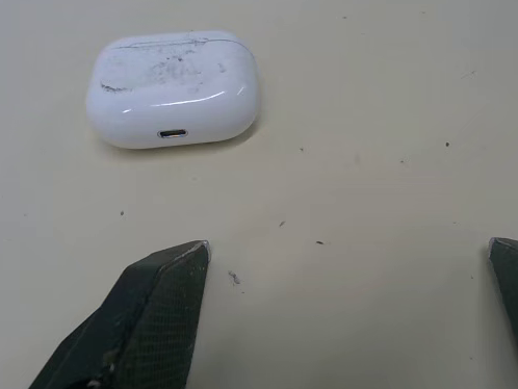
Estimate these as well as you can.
teleop here, will the case fit between the pads at 20 millimeters open? (yes/no)
Answer: No
For this image, determine the depth of the case. In millimetres, please. No need to be exact. Number only.
Answer: 111
